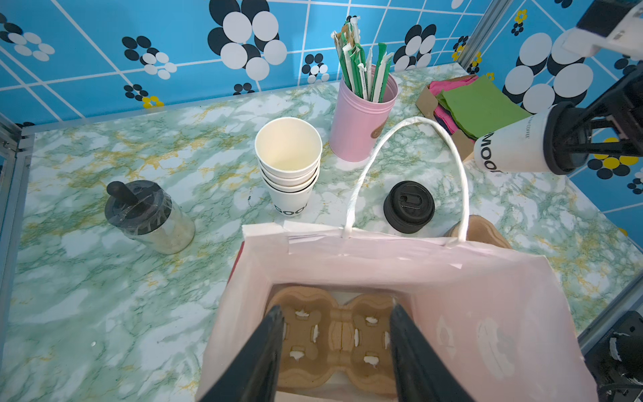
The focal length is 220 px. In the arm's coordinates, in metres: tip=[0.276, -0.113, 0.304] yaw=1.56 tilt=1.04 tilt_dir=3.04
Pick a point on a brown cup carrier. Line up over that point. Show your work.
Brown cup carrier: pixel (336, 337)
Going straight down, the gripper lands at: (301, 333)
Offset right in the picture ≈ 0.045 m
Offset up in the picture ≈ -0.005 m
Picture right, in the arm's axes = (cos(yaw), sin(yaw)) = (cos(1.56), sin(1.56)) = (0.011, 1.000)
Picture up, in the arm's axes = (-sin(yaw), cos(yaw)) = (-1.000, 0.011)
Move = offset right * picture right + offset up * picture up = 0.045 * (0.011, 1.000) + (-0.005) * (-1.000, 0.011) = (0.005, 0.045) m
Goal = tip + move = (0.276, -0.113) + (0.005, 0.045) = (0.281, -0.068) m
Length of the move = sqrt(0.005^2 + 0.045^2) = 0.045 m
Lined up already (within 0.02 m)? 0.045 >= 0.02, so no
